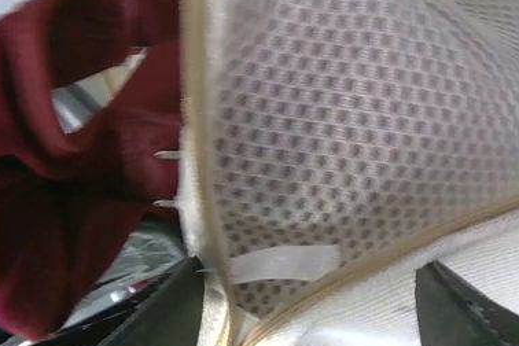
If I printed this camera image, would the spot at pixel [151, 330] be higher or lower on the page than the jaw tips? Lower.
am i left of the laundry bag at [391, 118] Yes.
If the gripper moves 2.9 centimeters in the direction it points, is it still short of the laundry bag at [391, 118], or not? No.
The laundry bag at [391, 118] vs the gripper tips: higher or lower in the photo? Higher.
